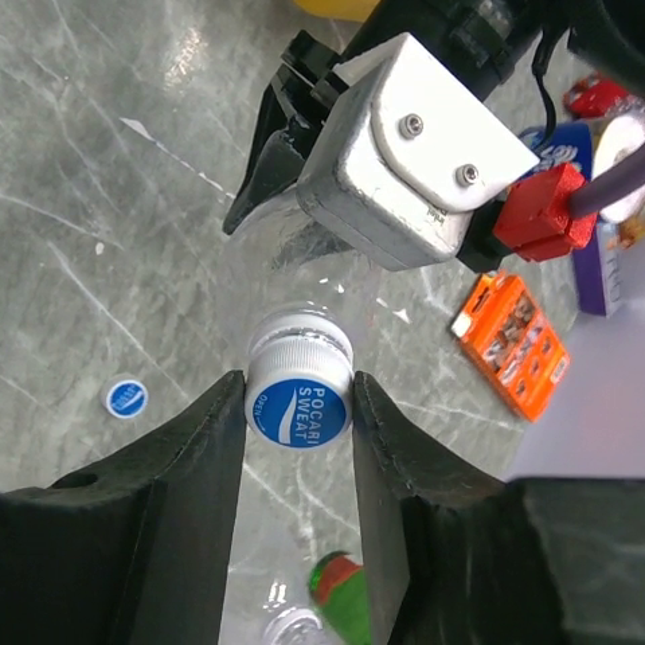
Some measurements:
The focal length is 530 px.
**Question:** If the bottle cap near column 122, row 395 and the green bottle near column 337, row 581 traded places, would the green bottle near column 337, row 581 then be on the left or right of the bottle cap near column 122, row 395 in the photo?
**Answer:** left

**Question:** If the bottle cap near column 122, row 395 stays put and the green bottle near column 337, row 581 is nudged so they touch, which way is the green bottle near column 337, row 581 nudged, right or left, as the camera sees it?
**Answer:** left

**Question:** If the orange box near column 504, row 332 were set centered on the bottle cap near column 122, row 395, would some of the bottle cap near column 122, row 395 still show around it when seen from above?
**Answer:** no

